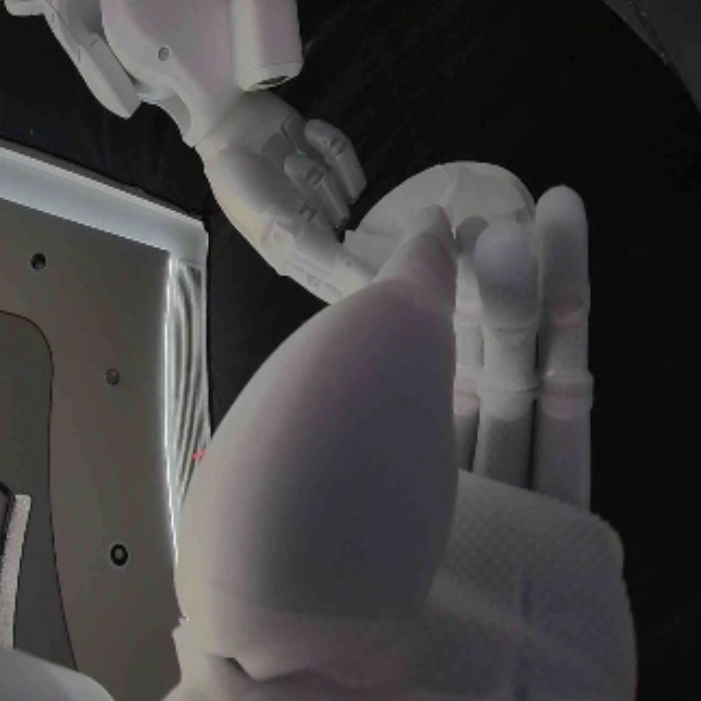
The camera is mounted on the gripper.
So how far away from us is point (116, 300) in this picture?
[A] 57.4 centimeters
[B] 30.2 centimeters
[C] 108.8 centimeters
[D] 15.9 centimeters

[C] 108.8 centimeters

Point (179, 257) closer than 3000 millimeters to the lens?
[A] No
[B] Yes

[B] Yes

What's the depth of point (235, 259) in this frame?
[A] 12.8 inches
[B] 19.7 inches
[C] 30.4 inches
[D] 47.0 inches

[D] 47.0 inches

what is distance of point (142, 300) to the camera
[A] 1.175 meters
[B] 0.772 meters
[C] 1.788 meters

[A] 1.175 meters

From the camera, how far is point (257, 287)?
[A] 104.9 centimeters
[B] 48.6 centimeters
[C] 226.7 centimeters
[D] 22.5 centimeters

[A] 104.9 centimeters

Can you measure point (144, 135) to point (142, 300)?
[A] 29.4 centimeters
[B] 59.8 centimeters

[B] 59.8 centimeters

